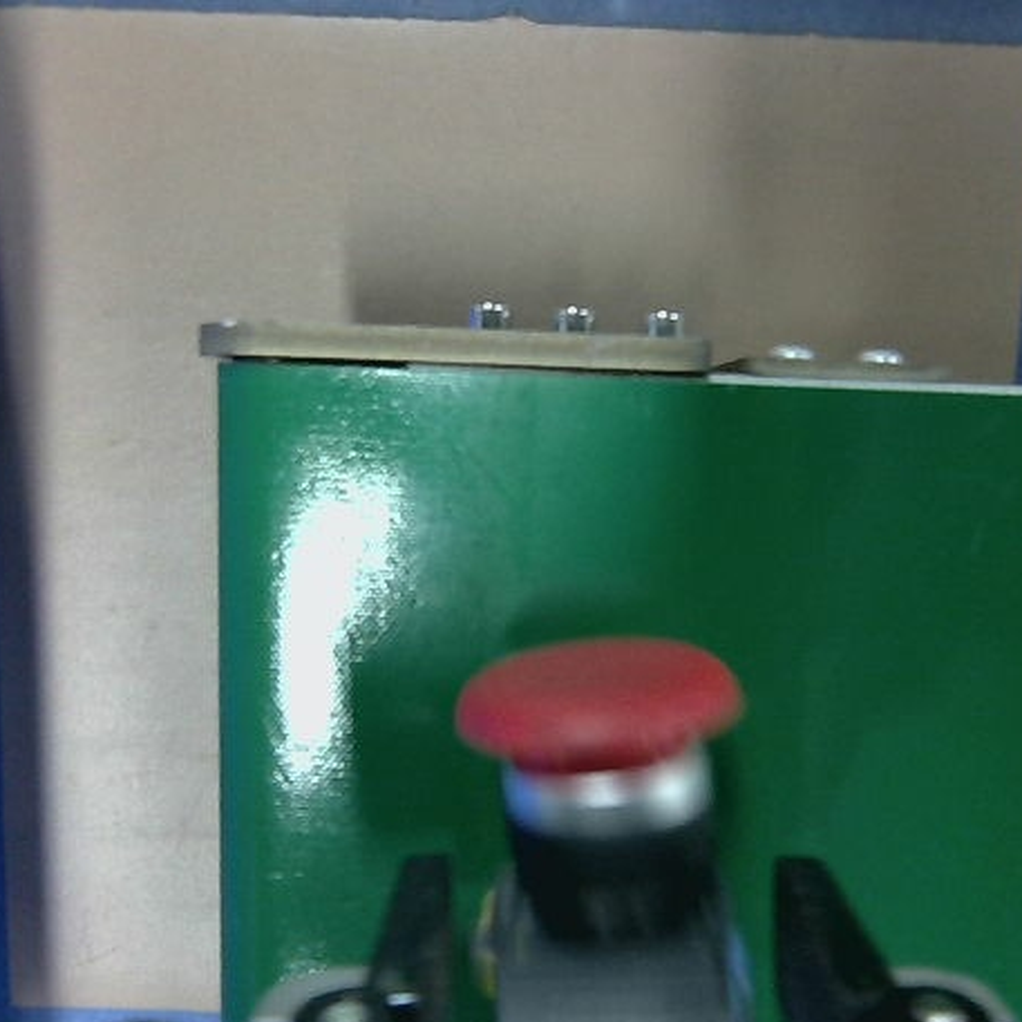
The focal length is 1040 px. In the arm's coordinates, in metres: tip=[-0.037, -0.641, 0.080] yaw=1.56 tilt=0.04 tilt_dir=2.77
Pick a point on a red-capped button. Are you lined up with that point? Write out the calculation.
Red-capped button: pixel (609, 703)
Where the gripper would land: (627, 912)
Offset right in the picture ≈ -0.003 m
Offset up in the picture ≈ 0.039 m
Picture right, in the arm's axes = (cos(yaw), sin(yaw)) = (cos(1.56), sin(1.56)) = (0.011, 1.000)
Picture up, in the arm's axes = (-sin(yaw), cos(yaw)) = (-1.000, 0.011)
Move = offset right × picture right + offset up × picture up = -0.003 × (0.011, 1.000) + 0.039 × (-1.000, 0.011) = (-0.039, -0.003) m
Goal = tip + move = (-0.037, -0.641) + (-0.039, -0.003) = (-0.076, -0.644) m
Length of the move = √((-0.039)² + (-0.003)²) = 0.039 m
Lined up (within 0.02 m)? 0.039 ≥ 0.02, so no
